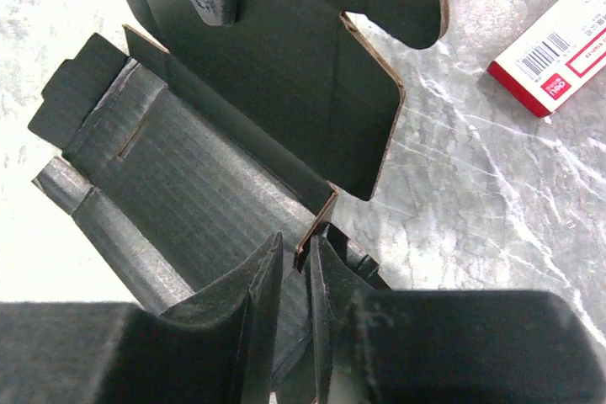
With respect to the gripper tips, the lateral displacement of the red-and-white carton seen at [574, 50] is 5.2 inches right.
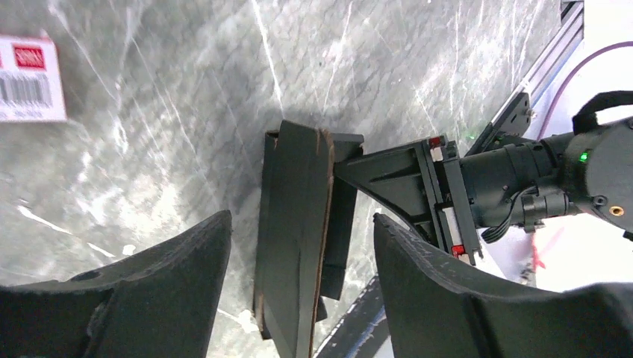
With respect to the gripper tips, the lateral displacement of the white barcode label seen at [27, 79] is 5.1 inches left.
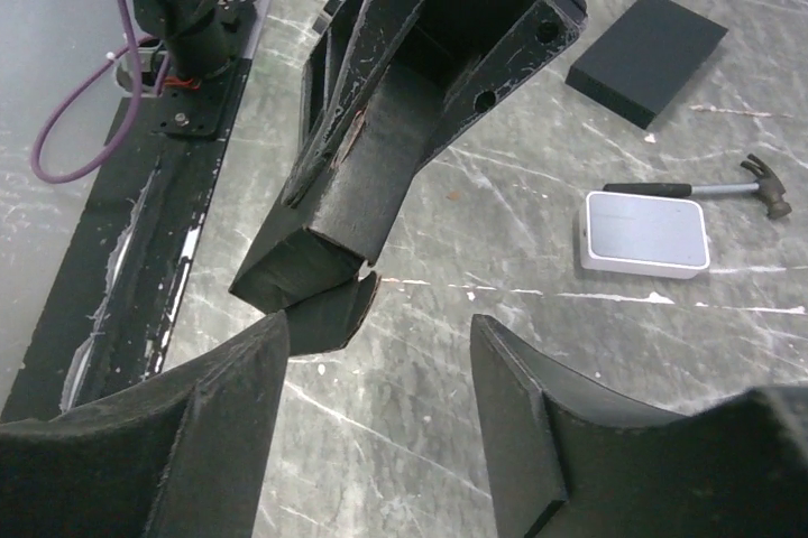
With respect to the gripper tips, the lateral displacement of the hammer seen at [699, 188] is 11.5 inches right.
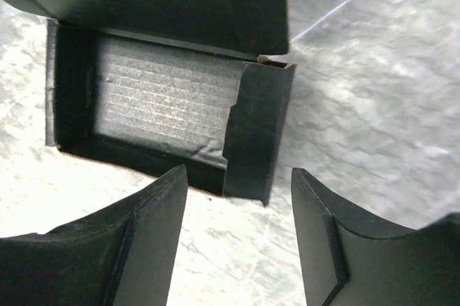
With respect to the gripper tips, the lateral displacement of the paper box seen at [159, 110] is 2.2 inches left.
